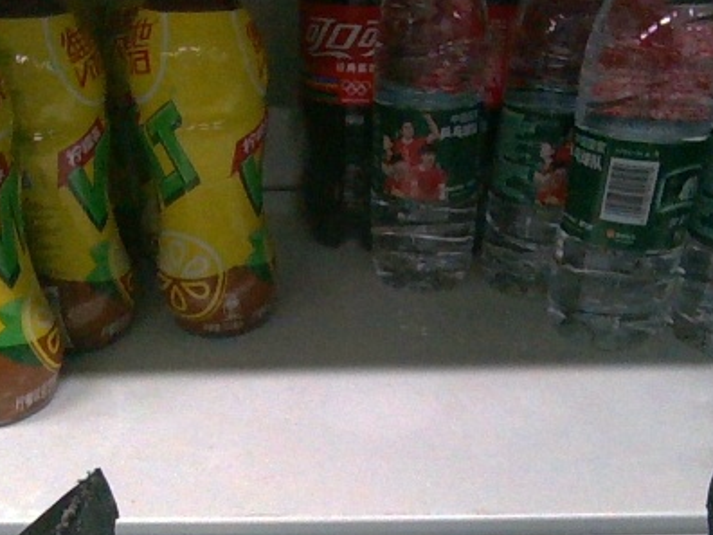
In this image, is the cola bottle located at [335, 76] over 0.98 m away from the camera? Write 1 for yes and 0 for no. 0
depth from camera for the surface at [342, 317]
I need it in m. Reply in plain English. 0.429 m or so.
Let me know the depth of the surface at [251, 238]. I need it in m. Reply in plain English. Maybe 0.387 m.
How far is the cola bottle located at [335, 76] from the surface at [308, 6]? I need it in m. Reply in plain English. My estimate is 0.044 m.
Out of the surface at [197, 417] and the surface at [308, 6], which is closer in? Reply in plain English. The closer one is the surface at [197, 417].
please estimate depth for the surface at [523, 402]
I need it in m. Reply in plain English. Close to 0.355 m.
